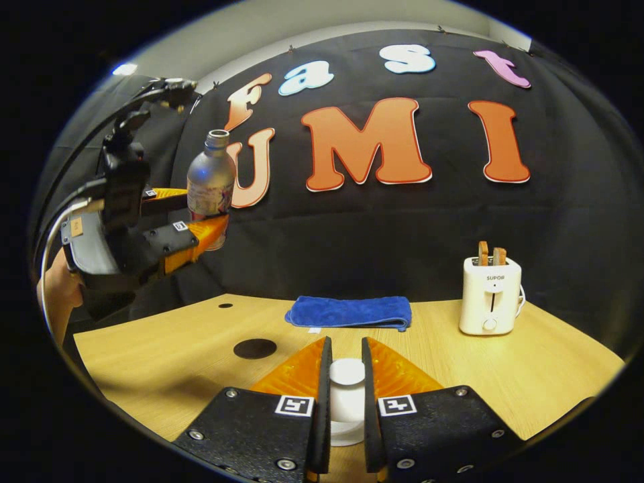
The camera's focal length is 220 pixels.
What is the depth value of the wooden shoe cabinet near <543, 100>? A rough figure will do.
Not found.
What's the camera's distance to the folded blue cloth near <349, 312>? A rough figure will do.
~530 millimeters.
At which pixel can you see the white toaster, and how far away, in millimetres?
<491, 295>, 290 millimeters
